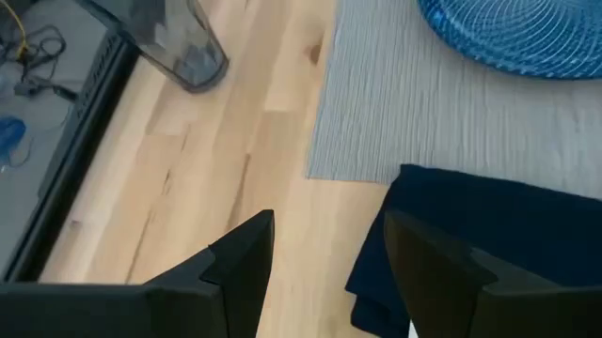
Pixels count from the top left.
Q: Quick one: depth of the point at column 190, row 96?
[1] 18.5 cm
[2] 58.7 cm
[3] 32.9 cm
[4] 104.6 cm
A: 3
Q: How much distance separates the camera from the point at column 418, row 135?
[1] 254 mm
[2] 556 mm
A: 1
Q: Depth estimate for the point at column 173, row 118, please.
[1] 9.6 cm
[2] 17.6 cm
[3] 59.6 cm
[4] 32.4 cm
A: 4
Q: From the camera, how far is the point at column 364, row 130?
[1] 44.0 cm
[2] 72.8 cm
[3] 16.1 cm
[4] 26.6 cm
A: 4
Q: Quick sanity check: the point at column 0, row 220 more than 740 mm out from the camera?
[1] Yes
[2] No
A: 2
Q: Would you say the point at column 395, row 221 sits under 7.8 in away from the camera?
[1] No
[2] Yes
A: 2
